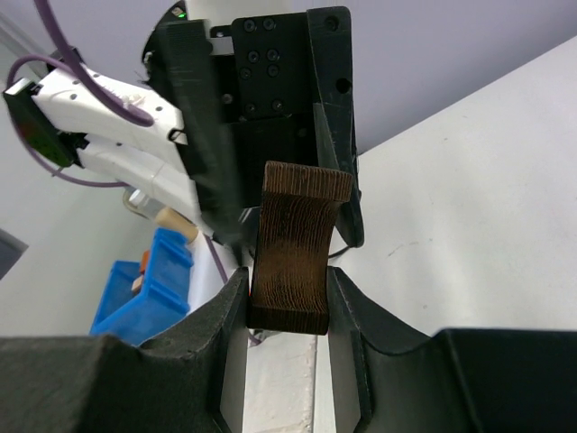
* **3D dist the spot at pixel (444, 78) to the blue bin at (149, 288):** 60 cm.
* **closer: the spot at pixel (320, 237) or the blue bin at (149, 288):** The spot at pixel (320, 237).
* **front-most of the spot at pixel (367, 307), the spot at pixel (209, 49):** The spot at pixel (367, 307).
